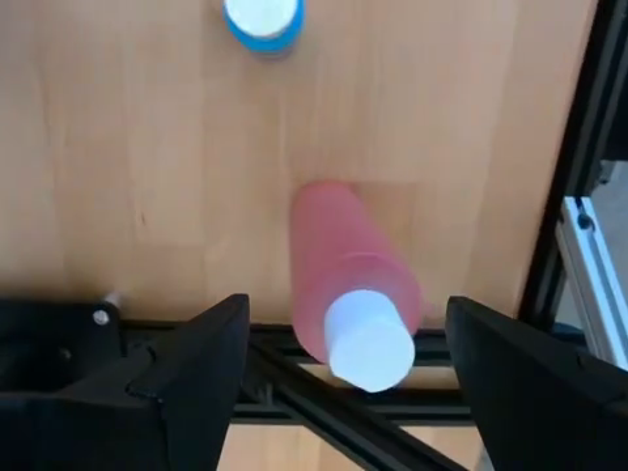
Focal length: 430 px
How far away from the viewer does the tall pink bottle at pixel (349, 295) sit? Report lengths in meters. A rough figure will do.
0.15 m

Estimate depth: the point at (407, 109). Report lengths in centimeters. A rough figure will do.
27 cm

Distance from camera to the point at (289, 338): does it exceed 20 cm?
yes

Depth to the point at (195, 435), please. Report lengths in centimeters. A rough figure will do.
7 cm

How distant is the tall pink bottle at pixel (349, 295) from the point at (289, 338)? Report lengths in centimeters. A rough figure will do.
16 cm

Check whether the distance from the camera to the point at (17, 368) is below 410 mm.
yes

